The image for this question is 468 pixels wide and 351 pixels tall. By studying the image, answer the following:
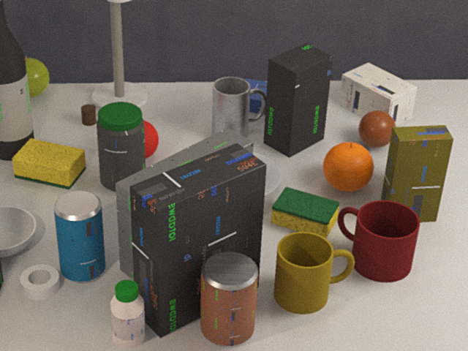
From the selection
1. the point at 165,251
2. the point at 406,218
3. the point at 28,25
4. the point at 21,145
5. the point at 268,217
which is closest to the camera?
the point at 165,251

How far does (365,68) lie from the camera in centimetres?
169.7

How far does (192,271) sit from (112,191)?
0.341 meters

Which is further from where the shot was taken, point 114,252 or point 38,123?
point 38,123

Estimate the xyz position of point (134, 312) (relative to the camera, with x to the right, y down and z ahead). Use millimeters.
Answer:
(-128, 177, 1150)

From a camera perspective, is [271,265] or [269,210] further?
[269,210]

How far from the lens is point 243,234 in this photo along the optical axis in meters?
1.204

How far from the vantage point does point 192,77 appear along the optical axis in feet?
6.878

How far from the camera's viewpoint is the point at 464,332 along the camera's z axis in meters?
1.229

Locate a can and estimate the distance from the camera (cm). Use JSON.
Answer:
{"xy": [228, 298], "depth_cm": 113.7}

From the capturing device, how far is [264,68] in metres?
2.098

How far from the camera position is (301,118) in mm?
1534

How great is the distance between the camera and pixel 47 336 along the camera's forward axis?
47.09 inches

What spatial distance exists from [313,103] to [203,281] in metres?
0.502

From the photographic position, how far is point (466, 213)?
4.757 ft

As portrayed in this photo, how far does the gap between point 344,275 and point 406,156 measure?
0.213 m

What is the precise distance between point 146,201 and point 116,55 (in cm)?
62.0

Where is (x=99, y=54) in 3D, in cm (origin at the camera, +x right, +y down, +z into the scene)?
(-31.0, -27.8, 204.2)
